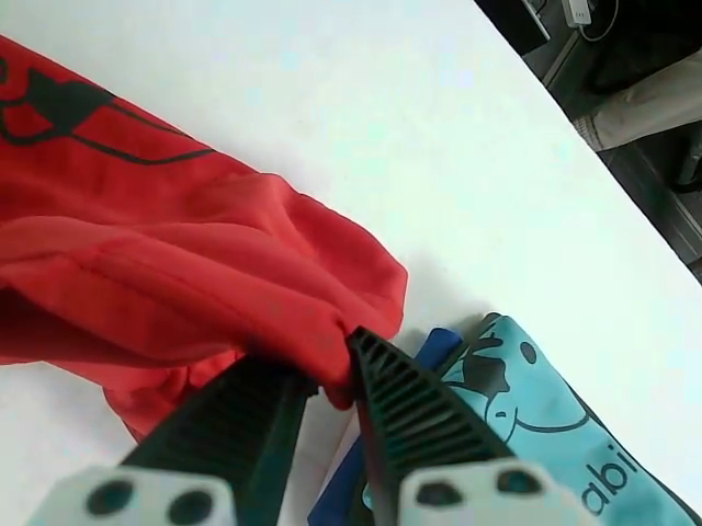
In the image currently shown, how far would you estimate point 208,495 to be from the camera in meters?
0.07

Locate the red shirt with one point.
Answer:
(163,285)

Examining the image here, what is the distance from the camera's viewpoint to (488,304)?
0.31 m

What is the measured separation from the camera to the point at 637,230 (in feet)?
1.25

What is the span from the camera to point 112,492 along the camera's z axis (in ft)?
0.24

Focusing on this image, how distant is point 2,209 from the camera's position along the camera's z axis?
18.3cm

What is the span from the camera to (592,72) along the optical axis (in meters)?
1.54

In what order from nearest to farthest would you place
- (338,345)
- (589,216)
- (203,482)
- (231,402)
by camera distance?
(203,482)
(231,402)
(338,345)
(589,216)

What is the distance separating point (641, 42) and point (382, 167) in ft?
5.91

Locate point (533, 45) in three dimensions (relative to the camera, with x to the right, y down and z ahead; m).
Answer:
(0.320, -0.408, 0.928)

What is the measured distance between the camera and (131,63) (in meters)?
0.23

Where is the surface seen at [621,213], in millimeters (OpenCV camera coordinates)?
(195, -38, 374)

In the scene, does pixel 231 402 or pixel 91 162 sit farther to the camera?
pixel 91 162

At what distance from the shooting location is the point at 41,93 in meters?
0.19

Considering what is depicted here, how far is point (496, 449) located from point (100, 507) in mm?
62

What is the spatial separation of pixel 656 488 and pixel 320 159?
235mm

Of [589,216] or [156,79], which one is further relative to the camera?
[589,216]

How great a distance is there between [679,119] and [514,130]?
3.299 feet
